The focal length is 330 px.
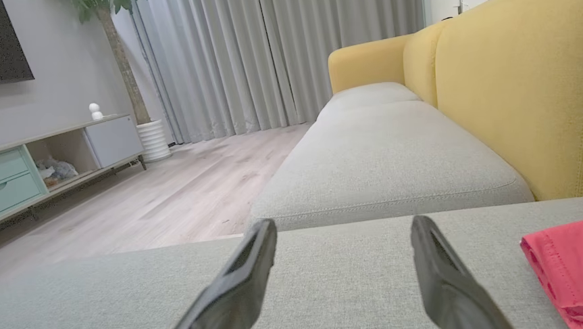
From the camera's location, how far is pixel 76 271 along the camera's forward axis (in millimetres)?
517

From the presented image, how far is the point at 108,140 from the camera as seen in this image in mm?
2750

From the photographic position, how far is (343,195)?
24.42 inches

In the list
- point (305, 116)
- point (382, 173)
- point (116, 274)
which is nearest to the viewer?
point (116, 274)

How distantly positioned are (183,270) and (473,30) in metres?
0.959

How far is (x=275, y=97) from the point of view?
3.789 meters

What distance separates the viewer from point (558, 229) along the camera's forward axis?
0.734ft

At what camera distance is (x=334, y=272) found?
1.060 feet

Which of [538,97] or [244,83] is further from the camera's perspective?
[244,83]

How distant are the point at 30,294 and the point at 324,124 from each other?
1.061m

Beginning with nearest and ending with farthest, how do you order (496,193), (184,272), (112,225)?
(184,272) < (496,193) < (112,225)

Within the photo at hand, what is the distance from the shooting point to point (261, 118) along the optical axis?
387.7cm

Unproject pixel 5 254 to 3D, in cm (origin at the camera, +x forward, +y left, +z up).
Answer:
(182.7, 146.2, -46.6)

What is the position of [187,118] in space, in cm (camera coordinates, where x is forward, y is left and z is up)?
(404.3, 115.6, 50.1)

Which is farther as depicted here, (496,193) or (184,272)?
(496,193)

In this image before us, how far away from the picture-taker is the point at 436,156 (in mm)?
675

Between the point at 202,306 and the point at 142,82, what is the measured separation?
13.611ft

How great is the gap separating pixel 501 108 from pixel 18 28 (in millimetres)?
3184

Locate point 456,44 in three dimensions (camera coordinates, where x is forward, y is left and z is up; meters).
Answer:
(1.082, -0.545, 0.399)

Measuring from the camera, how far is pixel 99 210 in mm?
2218

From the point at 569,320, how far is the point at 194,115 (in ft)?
13.409

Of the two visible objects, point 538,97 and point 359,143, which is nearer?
point 538,97

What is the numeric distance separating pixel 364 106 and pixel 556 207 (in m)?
1.258
